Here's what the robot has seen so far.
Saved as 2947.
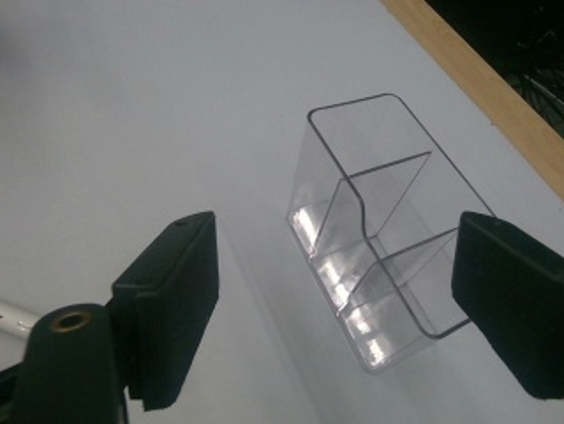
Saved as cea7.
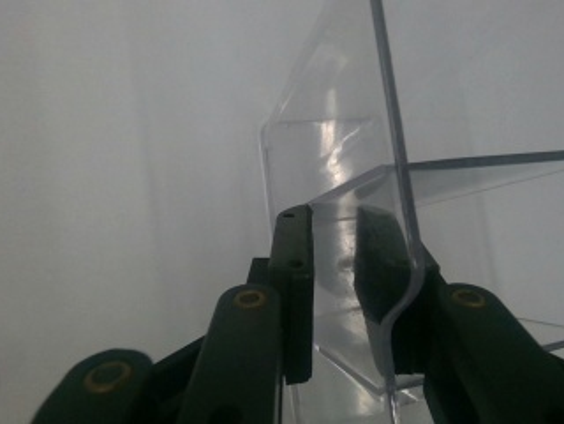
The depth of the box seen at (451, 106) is 18.9 cm.
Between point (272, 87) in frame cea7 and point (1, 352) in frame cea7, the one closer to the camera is point (1, 352) in frame cea7.
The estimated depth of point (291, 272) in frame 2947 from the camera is 26.5 cm.
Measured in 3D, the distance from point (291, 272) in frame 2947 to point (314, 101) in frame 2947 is 18.0 cm.
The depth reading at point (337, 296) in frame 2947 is 24.7 cm.
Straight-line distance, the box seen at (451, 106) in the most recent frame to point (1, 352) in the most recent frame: 21.3 cm.
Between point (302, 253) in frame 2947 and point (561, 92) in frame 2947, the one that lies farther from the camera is point (561, 92) in frame 2947.
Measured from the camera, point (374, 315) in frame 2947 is 20.6 cm away.
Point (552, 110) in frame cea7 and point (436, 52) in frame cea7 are 7.7 cm apart.
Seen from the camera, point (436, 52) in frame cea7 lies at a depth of 19.1 cm.
